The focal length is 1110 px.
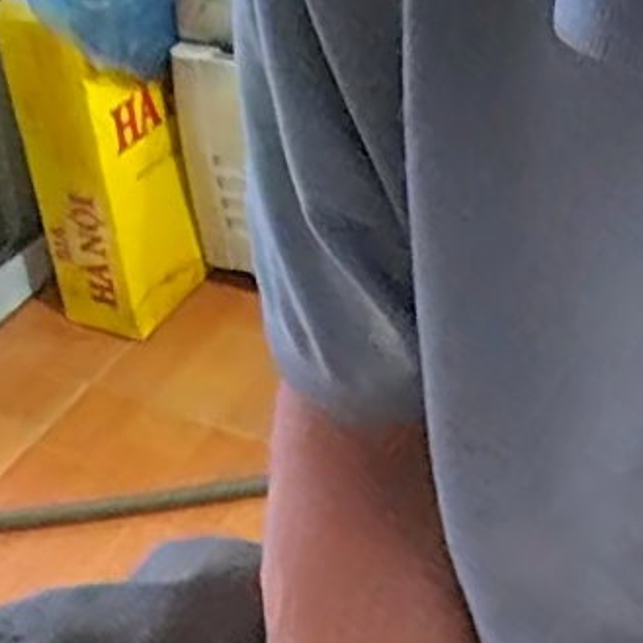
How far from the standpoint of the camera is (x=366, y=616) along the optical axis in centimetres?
40.1

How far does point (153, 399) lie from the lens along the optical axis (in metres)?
1.251

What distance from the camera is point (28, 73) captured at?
1103 millimetres

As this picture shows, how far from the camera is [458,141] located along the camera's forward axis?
0.271 m

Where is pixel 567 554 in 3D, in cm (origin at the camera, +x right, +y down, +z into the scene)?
(6.8, 6.5, 31.9)

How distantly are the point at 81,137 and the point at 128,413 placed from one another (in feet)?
1.014

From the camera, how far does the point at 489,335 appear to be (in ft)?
0.965

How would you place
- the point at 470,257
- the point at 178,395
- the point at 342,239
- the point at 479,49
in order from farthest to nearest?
the point at 178,395, the point at 342,239, the point at 470,257, the point at 479,49

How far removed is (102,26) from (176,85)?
0.119 m

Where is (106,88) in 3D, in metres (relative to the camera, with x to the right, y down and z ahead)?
(-0.218, -0.236, 1.113)

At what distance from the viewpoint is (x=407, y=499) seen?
1.327 feet

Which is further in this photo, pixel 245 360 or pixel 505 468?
pixel 245 360

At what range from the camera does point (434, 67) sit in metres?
0.263

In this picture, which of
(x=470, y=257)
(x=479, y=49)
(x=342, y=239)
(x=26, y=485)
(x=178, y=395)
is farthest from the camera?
(x=178, y=395)

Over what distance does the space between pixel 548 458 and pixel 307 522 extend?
130 millimetres

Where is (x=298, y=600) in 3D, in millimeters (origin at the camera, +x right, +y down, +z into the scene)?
(-9, 100, 402)

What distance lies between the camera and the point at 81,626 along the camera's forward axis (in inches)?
16.54

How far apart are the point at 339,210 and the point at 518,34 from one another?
0.082 meters

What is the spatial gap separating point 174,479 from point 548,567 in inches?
34.32

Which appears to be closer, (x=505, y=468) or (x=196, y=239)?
(x=505, y=468)

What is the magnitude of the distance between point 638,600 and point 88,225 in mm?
982

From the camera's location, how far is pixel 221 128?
1206 mm

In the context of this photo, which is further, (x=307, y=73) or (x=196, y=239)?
(x=196, y=239)
